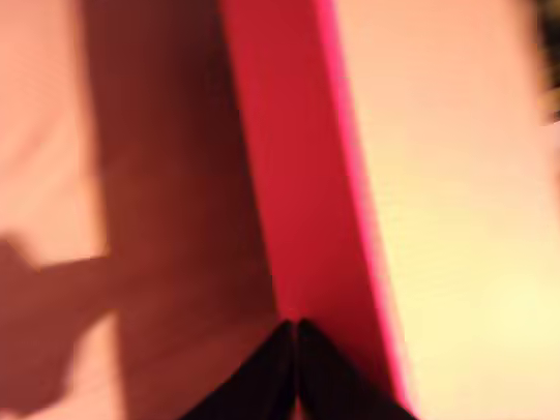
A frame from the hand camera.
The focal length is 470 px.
The real-world distance between the surface at 62,94 and the surface at 214,209 is approximately 9 cm.
Relative to the surface at 36,223, the surface at 120,152 is further back by 3 cm.
As the crow flies, the surface at 120,152 to the surface at 137,148 is 1 cm.
Measured from the camera, the closer of the surface at 177,183 and the surface at 388,419 is the surface at 388,419.
The camera depth at the surface at 214,209 is 25 cm.
